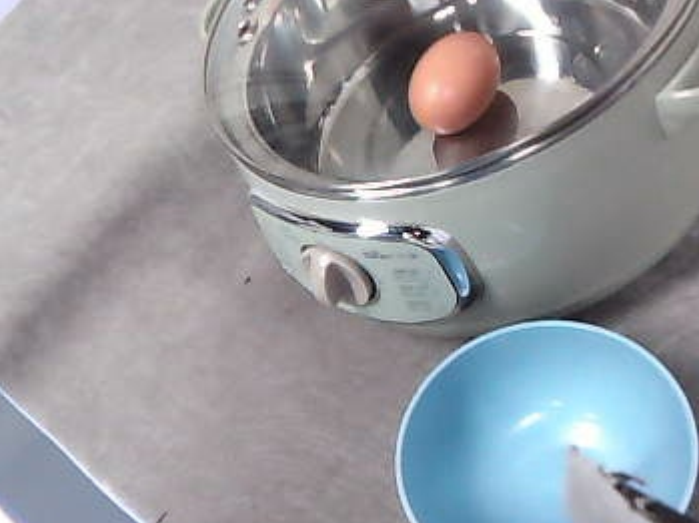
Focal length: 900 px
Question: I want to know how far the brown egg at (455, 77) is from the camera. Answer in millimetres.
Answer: Roughly 458 millimetres

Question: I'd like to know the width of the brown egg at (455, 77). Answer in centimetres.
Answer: Roughly 5.4 centimetres

